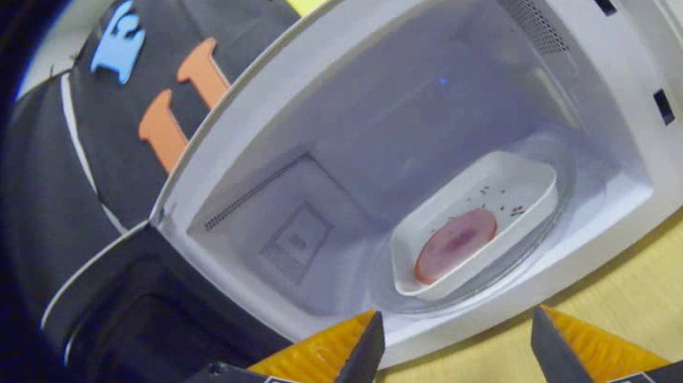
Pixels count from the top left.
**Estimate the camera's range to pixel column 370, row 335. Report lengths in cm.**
About 12.1 cm.

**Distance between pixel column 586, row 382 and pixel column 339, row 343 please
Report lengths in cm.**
About 9.4 cm.

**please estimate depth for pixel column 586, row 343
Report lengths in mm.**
About 71 mm.

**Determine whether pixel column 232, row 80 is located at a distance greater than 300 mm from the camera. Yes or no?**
Yes.

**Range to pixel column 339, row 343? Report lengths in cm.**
About 11.1 cm.

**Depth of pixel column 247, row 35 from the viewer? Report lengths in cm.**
About 43.8 cm.

